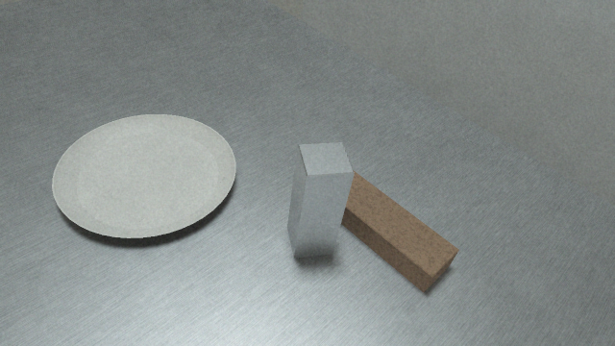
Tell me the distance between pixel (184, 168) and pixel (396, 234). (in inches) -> about 8 in
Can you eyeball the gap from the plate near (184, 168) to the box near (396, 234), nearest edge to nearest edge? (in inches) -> about 3 in
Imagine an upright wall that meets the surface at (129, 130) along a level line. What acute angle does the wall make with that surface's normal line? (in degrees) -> about 30°
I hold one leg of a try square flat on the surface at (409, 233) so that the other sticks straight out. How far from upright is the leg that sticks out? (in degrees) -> about 0°
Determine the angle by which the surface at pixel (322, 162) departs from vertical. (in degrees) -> about 90°
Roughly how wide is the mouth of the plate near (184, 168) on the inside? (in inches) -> about 6 in
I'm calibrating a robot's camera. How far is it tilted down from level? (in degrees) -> about 45°
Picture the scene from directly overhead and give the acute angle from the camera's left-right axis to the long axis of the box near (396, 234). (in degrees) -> about 46°
